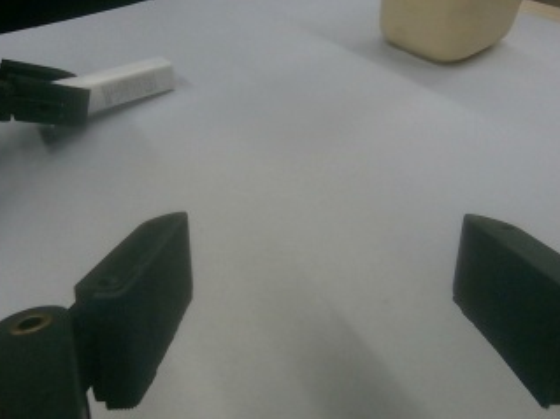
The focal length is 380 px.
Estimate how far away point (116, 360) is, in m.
0.066
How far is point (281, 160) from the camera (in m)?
0.221
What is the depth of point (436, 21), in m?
0.266
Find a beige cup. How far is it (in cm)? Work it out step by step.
Location: (443, 28)
Edge pixels: (383, 30), (508, 30)
Apparent size = 508 - 383 = 125 px
Real size ≈ 9.2 cm
Distance from the camera = focal length * real size / apparent size = 380 * 9.2 / 125 = 28.0 cm
